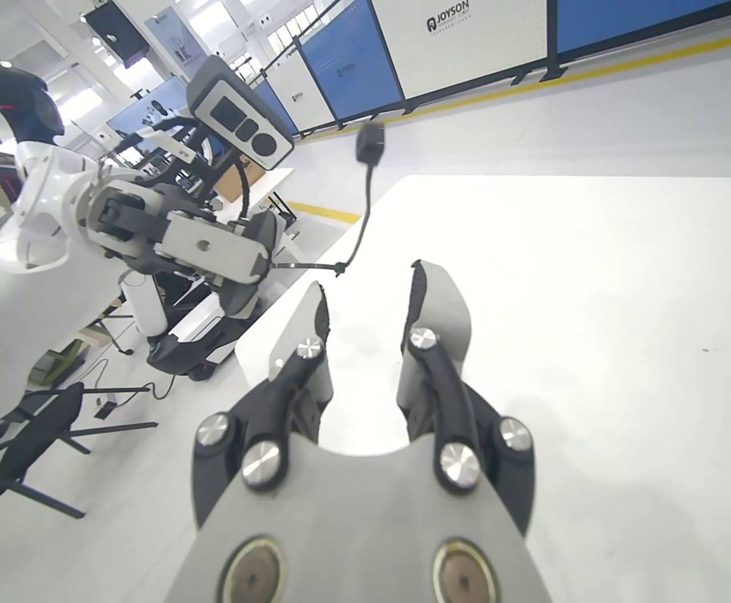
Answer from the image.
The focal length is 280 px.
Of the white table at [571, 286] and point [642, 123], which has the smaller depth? The white table at [571, 286]
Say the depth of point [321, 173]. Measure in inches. 114.5 in
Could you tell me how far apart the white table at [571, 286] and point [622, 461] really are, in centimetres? 17.5 cm
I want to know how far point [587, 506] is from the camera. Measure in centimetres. 19.5 cm
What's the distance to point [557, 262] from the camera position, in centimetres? 32.8 cm
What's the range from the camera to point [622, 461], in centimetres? 20.1 cm
